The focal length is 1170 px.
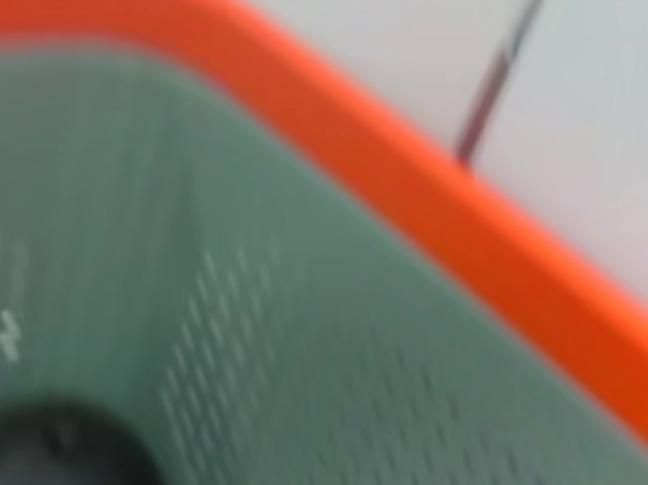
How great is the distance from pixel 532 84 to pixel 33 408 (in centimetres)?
19.4

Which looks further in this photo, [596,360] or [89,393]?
[89,393]

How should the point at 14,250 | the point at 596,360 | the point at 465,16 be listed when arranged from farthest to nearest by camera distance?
the point at 14,250 → the point at 465,16 → the point at 596,360

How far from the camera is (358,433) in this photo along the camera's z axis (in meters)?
0.340

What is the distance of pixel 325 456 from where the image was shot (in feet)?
1.156

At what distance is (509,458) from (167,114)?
141mm

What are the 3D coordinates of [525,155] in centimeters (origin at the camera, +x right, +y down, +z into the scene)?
(5.2, -2.3, 31.2)

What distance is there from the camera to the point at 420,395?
12.57 inches

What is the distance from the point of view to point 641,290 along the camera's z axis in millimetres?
295

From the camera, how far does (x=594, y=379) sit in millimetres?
281

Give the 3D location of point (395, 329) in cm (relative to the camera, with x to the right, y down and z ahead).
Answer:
(1.9, 2.4, 31.9)

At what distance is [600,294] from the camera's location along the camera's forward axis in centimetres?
27.8

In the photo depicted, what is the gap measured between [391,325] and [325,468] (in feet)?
0.195

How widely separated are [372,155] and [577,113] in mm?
53

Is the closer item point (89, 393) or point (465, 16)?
point (465, 16)

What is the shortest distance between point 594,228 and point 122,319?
0.549ft

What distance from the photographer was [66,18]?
1.071 ft

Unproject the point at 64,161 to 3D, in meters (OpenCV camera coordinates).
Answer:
(-0.079, -0.025, 0.352)

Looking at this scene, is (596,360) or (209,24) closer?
(596,360)

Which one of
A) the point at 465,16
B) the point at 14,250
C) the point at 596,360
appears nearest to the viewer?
the point at 596,360

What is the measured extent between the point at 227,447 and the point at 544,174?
0.477 feet

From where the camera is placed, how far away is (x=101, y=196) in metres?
0.364

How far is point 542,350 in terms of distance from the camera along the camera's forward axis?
0.289 meters
